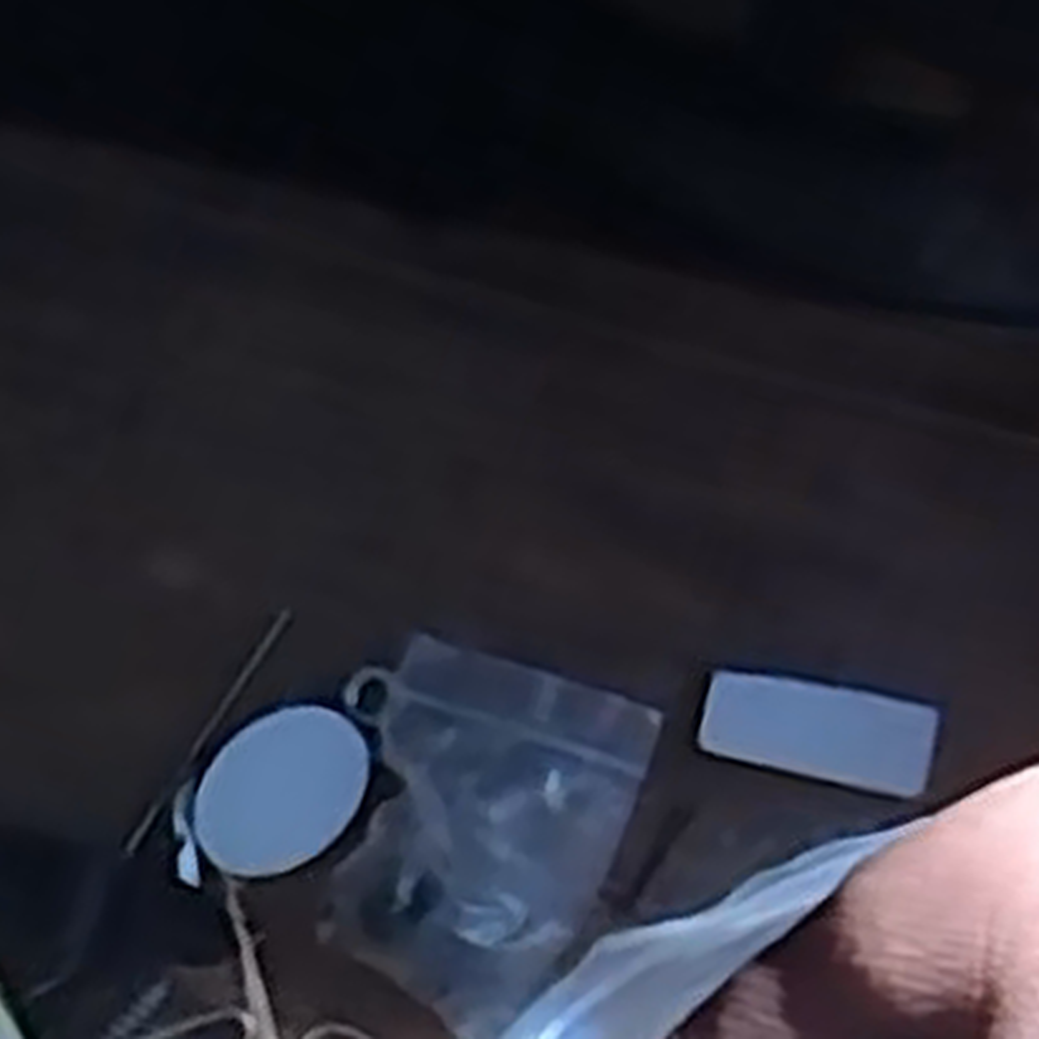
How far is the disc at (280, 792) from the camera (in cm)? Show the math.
Endpoints: (193, 792), (366, 792)
Real size ≈ 2.7 cm
Apparent size = 366 - 193 = 173 px
Focal length ≈ 1910 px
Distance from the camera = focal length · real size / apparent size = 1910 · 2.7 / 173 = 29.8 cm
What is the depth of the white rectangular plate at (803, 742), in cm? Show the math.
Endpoints: (701, 706), (933, 758)
Real size ≈ 3.7 cm
Apparent size = √((933 - 701)² + (758 - 706)²) = 238 px
Distance from the camera = focal length · real size / apparent size = 1910 · 3.7 / 238 = 29.7 cm
